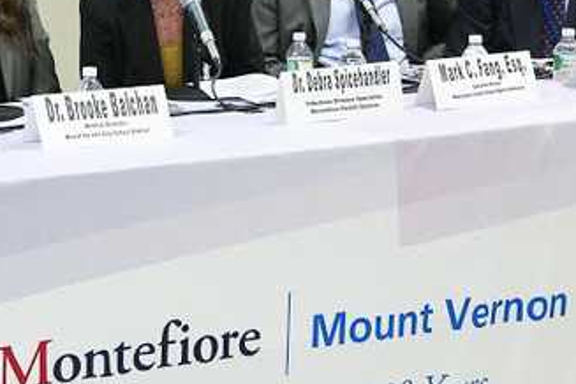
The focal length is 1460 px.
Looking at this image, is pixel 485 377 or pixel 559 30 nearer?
pixel 485 377

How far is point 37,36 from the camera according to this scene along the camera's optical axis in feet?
11.0

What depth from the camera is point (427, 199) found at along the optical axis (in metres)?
2.61

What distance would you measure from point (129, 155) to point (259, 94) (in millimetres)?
718

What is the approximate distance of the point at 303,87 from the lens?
8.76ft

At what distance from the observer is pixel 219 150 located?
243 centimetres

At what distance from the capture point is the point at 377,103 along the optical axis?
274 cm

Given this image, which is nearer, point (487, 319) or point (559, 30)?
point (487, 319)

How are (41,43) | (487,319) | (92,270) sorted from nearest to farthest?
(92,270) < (487,319) < (41,43)

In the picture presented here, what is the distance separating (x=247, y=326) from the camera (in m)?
2.46

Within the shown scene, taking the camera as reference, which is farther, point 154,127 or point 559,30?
point 559,30

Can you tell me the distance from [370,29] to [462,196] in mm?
1209

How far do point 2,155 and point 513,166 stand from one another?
0.93 metres

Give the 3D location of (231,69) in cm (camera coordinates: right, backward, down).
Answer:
(-14, -359, -30)

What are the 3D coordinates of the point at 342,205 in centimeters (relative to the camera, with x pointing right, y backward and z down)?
(9, -252, 2)

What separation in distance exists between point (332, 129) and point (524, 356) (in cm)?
58

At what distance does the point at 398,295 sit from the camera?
103 inches

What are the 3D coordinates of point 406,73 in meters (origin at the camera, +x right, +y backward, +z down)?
(0.27, -3.36, -0.27)

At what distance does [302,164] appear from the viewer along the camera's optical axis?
2.46 meters

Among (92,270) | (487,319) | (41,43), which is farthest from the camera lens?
(41,43)

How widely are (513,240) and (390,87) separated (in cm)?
36

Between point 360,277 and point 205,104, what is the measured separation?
57 centimetres

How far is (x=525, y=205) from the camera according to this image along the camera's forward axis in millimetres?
2729
